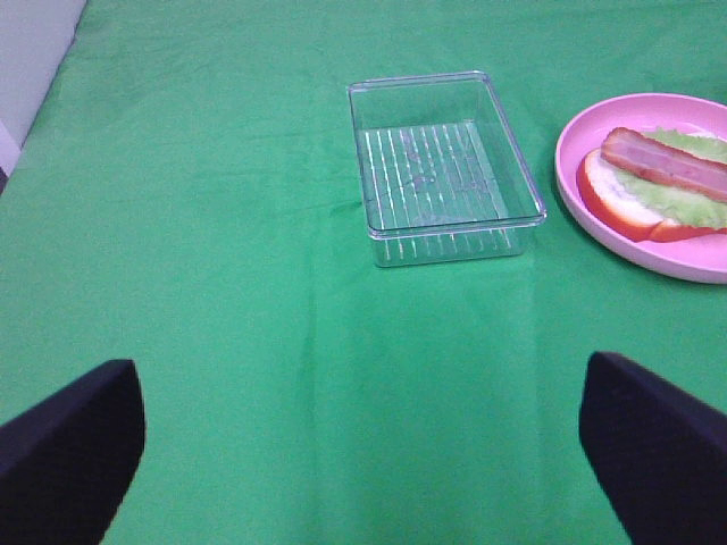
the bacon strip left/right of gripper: right
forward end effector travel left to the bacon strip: 14.1 inches
